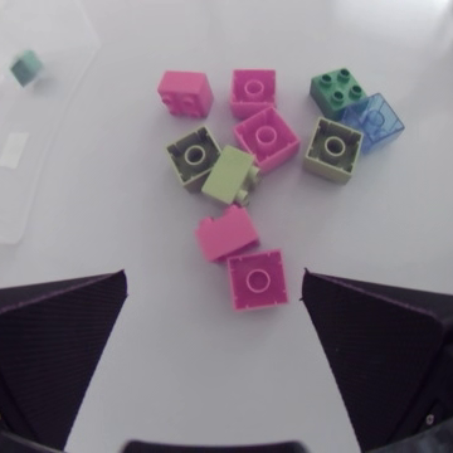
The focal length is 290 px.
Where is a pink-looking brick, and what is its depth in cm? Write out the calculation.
Location: (254, 269)
Endpoints: (253, 254), (261, 308)
Size in the image = sqrt((261 - 253)^2 + (308 - 254)^2) = 55 px
True size ≈ 3.1 cm
Distance = focal length * true size / size in the image = 290 * 3.1 / 55 = 16.3 cm
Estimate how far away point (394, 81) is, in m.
0.187
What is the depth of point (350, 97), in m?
0.170
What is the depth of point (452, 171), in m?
0.160
